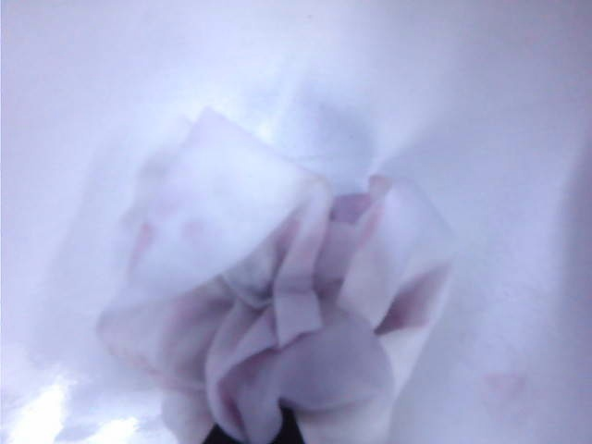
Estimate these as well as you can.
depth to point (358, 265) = 107mm
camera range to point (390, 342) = 109mm
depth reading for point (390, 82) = 104mm
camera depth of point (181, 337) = 104mm
